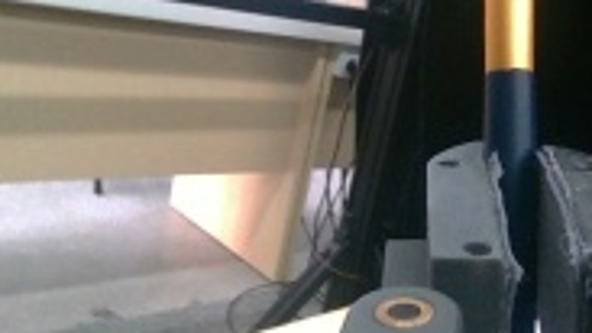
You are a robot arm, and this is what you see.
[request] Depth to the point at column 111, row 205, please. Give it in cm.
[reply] 233.0 cm
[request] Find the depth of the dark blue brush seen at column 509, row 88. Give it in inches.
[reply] 3.5 in
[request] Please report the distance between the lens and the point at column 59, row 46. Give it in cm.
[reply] 144.1 cm
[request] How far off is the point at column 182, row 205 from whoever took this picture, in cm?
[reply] 235.6 cm
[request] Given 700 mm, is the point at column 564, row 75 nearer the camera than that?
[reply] no
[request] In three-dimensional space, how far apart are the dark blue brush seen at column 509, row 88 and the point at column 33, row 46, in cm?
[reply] 142.9 cm
